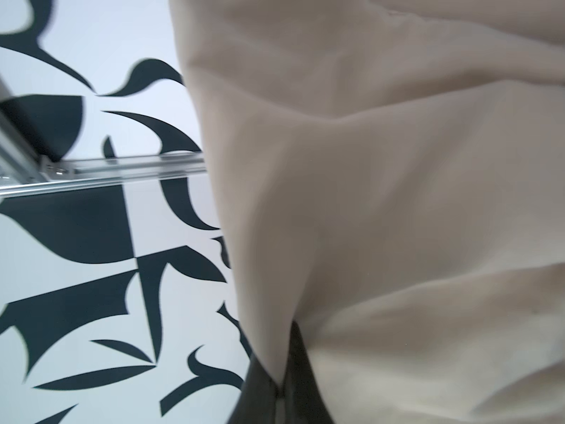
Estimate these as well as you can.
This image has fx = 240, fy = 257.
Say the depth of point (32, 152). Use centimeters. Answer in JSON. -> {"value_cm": 32.8}
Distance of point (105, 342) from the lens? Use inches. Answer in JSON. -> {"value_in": 14.3}
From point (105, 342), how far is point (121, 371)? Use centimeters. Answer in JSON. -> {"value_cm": 4.8}
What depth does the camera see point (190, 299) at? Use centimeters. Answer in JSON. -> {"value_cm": 43.2}
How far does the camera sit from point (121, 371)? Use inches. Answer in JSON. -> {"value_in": 14.3}
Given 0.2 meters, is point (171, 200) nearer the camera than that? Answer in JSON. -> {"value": false}
